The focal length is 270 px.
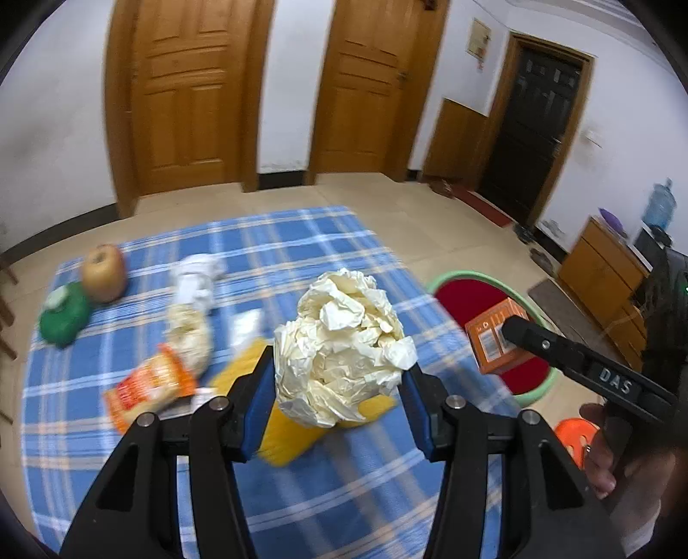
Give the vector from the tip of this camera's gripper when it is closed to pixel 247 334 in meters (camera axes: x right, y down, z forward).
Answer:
(-0.082, 0.009, 0.089)

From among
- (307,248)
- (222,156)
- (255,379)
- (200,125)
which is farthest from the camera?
(222,156)

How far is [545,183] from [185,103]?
2981mm

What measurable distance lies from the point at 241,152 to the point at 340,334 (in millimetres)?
1856

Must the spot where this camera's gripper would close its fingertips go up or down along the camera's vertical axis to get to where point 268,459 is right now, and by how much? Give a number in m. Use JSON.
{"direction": "down", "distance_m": 0.080}

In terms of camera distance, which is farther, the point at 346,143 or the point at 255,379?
the point at 346,143

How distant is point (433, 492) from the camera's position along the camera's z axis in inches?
6.18

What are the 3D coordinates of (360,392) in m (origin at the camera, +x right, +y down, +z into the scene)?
(0.008, 0.042, 0.097)

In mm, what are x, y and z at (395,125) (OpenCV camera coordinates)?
(487, -1417, 2020)

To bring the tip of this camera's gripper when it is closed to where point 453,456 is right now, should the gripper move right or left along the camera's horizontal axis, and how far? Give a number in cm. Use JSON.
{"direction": "right", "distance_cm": 2.8}

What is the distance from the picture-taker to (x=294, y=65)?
1.165 m

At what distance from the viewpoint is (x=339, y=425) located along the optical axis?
0.643ft

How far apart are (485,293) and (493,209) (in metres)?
2.468

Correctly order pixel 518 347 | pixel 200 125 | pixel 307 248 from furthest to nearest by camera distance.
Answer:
pixel 200 125 > pixel 307 248 > pixel 518 347

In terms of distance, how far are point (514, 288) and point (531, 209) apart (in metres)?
1.329

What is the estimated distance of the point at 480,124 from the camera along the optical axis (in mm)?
2089

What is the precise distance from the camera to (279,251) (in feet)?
1.150

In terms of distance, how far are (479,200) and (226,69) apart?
256.3cm

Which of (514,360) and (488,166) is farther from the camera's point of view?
(488,166)

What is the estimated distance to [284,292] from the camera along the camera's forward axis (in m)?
0.297

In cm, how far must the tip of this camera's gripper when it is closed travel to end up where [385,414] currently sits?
11.8

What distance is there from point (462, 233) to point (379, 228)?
0.668 m

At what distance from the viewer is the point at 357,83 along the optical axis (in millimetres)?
1609

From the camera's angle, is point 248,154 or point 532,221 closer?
point 248,154

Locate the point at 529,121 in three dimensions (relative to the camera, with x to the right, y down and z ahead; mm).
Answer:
(1897, -1632, 1763)

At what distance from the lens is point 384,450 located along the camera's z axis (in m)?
0.185

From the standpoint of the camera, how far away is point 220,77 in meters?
1.162
